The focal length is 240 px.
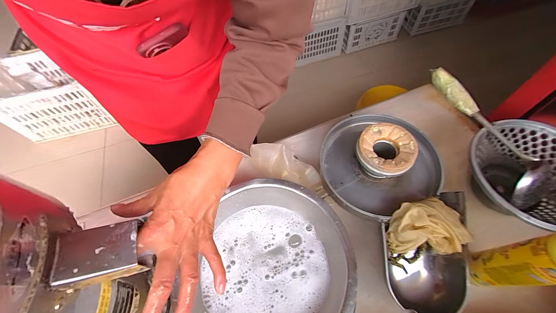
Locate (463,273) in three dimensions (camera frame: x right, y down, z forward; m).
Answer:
(0.315, 0.199, 0.407)

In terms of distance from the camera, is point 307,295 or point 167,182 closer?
point 167,182

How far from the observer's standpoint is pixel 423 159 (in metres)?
0.52

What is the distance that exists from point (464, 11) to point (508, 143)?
163.5 centimetres

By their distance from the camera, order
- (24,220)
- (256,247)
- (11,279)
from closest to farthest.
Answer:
(11,279), (24,220), (256,247)

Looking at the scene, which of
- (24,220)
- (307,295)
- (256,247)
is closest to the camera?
(24,220)

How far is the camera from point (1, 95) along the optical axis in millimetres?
1201

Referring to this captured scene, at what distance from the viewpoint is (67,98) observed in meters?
1.16

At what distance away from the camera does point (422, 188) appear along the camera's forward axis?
1.639ft

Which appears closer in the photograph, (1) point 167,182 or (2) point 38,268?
(2) point 38,268

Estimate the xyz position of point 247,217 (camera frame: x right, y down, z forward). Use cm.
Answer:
(-6.6, 13.3, 51.8)

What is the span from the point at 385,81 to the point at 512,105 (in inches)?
39.63

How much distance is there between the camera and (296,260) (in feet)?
1.55

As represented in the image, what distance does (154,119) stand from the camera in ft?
1.78

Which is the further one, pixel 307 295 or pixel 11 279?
pixel 307 295

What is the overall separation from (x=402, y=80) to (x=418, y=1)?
48.1 cm

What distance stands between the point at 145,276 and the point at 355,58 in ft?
6.32

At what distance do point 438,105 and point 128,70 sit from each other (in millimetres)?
757

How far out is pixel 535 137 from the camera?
0.50 m

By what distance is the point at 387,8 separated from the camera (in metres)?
1.38

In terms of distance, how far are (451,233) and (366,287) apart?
191 mm

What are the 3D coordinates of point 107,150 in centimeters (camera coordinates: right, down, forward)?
(-92.2, -3.3, 129.7)

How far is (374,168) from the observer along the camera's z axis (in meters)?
0.44
